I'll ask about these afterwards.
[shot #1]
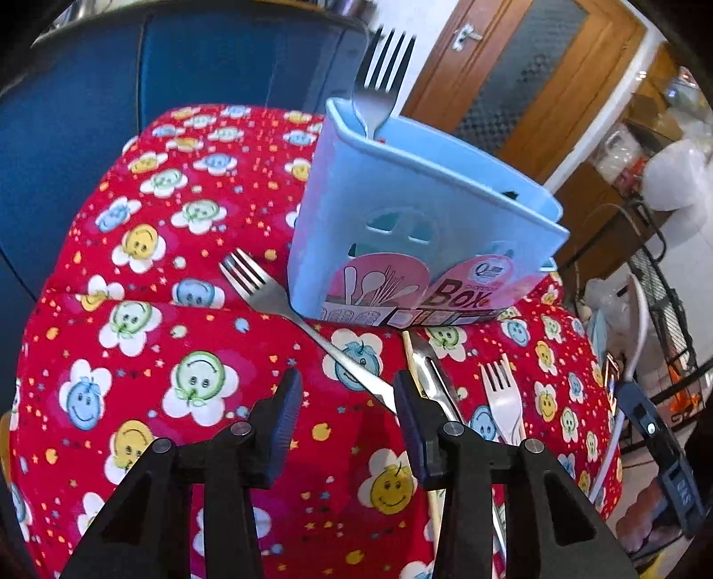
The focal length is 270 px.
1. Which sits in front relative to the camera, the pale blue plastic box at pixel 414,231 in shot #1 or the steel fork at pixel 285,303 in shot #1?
the pale blue plastic box
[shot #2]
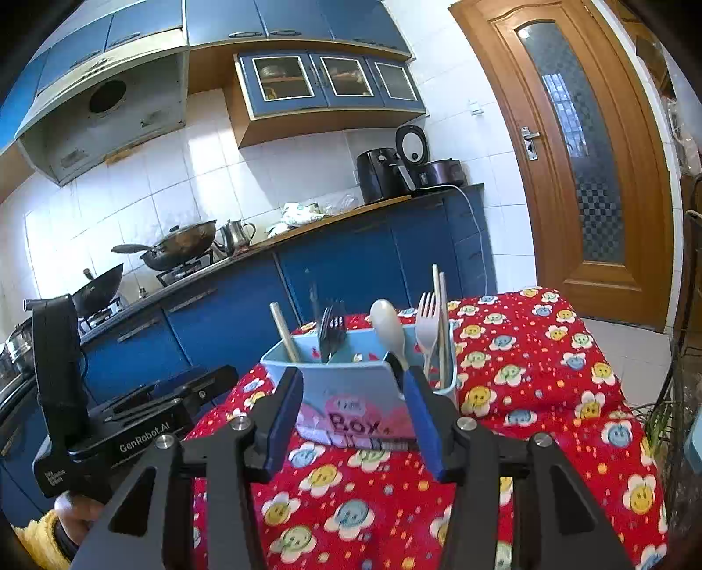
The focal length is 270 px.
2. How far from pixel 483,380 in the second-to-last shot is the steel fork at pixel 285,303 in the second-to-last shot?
approx. 14.6 cm
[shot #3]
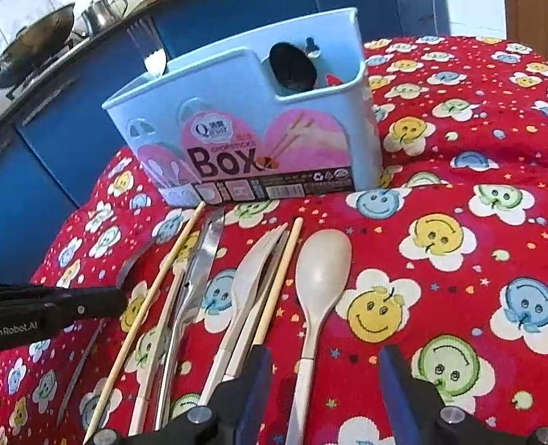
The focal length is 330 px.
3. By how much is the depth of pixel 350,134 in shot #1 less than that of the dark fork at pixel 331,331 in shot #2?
19.3 cm
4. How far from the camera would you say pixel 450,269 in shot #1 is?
approx. 13.7 cm
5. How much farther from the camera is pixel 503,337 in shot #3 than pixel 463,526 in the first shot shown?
6.6 cm
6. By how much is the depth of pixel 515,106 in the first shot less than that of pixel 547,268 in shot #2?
26.2 cm
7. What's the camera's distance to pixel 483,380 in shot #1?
approx. 17.4 cm
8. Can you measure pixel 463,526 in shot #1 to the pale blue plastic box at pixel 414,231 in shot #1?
approx. 10.8 cm
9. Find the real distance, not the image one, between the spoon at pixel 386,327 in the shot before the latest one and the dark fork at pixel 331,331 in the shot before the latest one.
approx. 5.7 cm
